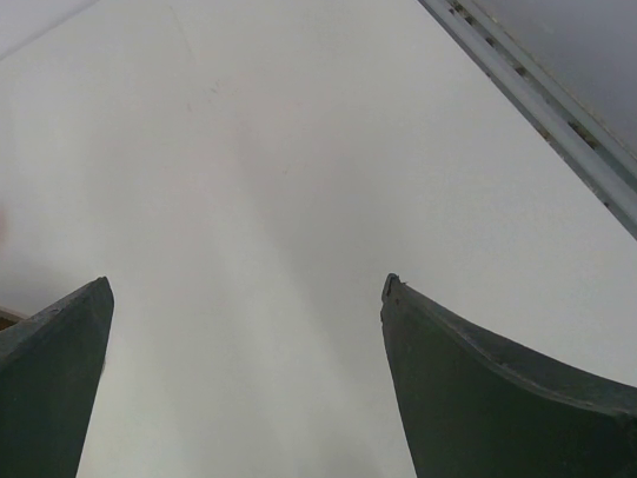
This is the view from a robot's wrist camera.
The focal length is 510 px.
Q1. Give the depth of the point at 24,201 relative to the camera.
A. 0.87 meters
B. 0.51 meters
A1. B. 0.51 meters

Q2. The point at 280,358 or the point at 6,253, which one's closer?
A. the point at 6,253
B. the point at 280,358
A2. B. the point at 280,358

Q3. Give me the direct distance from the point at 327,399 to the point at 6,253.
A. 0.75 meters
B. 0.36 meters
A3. B. 0.36 meters

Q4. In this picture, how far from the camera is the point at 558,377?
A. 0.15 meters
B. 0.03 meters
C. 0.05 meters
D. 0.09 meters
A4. D. 0.09 meters

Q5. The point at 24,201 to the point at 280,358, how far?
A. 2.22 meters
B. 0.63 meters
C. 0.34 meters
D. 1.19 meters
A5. C. 0.34 meters

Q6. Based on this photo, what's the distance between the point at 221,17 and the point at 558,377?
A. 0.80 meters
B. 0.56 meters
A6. B. 0.56 meters

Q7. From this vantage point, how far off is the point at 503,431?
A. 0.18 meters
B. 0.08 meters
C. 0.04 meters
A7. B. 0.08 meters

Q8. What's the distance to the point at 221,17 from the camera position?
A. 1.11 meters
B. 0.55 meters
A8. B. 0.55 meters

